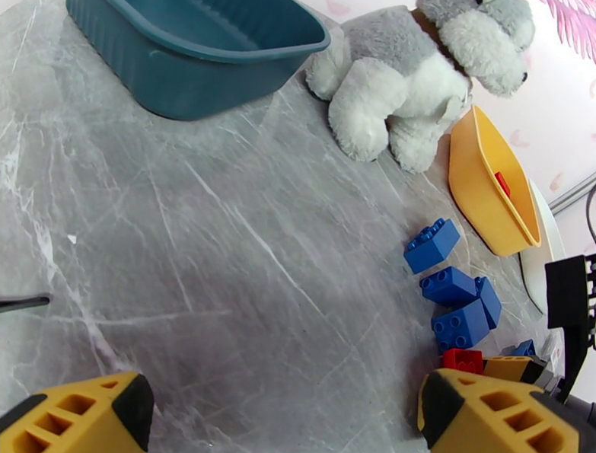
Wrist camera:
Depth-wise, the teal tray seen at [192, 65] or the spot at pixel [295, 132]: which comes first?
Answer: The teal tray seen at [192, 65].
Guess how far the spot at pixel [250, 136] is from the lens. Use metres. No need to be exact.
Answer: 0.21 metres.
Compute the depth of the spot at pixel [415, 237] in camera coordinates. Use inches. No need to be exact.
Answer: 10 inches.
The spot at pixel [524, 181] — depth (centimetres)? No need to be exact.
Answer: 42 centimetres.
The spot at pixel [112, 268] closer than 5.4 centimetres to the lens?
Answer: No.
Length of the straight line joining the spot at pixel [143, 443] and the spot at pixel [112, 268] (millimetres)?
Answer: 83 millimetres.
